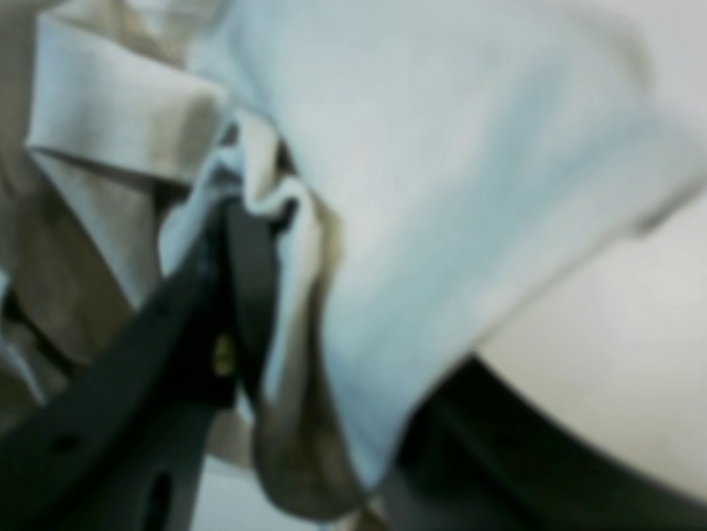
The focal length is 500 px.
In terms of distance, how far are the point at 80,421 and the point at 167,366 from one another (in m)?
0.014

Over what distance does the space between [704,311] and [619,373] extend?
30 mm

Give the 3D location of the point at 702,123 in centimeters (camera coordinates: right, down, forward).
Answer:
(9.8, -4.0, 15.5)

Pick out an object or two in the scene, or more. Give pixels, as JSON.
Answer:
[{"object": "t-shirt", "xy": [454, 170]}]

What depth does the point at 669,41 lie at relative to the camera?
153mm

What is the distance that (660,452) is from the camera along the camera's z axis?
173 mm

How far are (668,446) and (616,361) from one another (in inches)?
1.27

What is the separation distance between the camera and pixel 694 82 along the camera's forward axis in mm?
154

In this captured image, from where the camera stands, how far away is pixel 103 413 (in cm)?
5.9

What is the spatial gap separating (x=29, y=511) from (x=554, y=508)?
5.1 cm

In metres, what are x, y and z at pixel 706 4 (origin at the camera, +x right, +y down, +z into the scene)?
(0.096, -0.072, 0.150)

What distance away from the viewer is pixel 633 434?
0.567 feet

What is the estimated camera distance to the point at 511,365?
173 millimetres

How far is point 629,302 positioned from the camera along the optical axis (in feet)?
0.545

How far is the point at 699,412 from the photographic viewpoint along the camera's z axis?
0.170 m

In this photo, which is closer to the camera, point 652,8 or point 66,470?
point 66,470

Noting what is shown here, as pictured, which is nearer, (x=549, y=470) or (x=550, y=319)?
(x=549, y=470)
